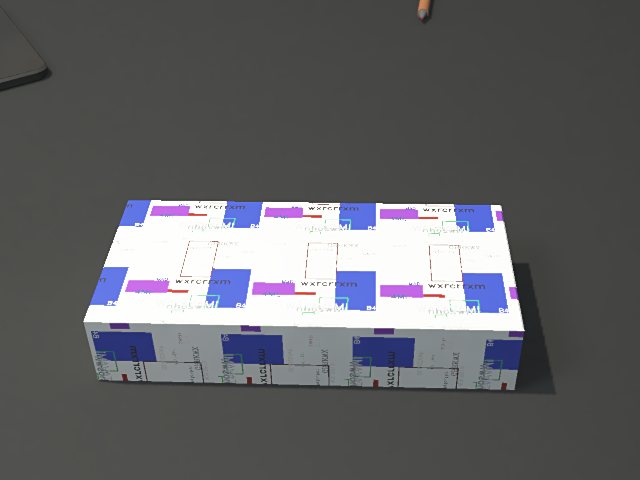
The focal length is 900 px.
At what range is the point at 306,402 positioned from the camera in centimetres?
37.6

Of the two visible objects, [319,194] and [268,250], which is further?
[319,194]

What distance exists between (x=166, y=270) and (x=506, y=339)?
0.147 m

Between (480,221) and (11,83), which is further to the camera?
(11,83)

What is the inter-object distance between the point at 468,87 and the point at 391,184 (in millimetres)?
123

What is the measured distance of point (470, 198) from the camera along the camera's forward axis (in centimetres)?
48.8

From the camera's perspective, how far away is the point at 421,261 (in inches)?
15.39

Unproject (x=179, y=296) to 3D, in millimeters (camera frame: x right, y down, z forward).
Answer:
(-59, 24, 376)

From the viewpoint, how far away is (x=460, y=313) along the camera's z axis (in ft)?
1.196

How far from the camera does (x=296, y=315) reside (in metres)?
0.365

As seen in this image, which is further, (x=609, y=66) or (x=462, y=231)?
(x=609, y=66)

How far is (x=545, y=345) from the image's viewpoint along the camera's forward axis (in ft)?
1.312

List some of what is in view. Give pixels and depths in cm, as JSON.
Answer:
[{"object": "box", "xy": [308, 295], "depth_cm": 37.5}]

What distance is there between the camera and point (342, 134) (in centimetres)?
54.3

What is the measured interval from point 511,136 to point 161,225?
0.232 meters

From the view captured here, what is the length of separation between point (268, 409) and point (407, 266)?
0.085 m

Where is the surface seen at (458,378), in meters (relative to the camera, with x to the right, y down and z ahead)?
(0.058, 0.058, 0.376)

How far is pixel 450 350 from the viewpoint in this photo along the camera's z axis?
36.6cm
